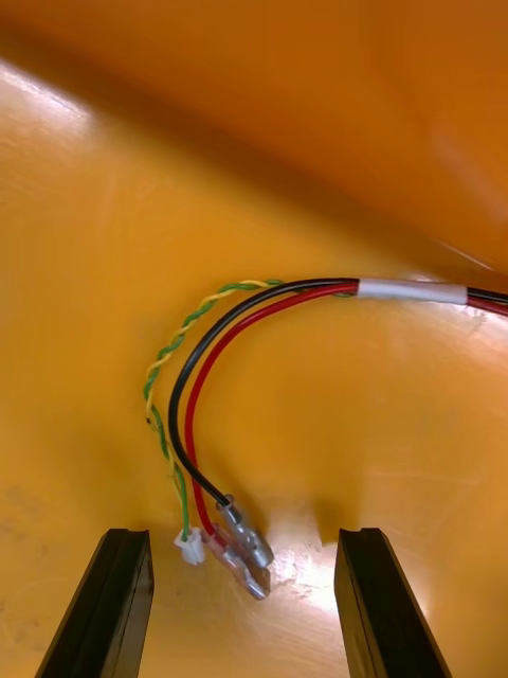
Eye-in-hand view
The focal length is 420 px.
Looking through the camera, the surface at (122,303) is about 9.5cm away.
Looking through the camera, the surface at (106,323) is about 9.6cm away.
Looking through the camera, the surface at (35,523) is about 10.8cm away.
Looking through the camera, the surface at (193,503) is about 10.7cm away.
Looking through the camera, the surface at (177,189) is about 8.9cm away.
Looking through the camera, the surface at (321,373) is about 10.0cm away.
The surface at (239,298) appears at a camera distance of 9.5cm.
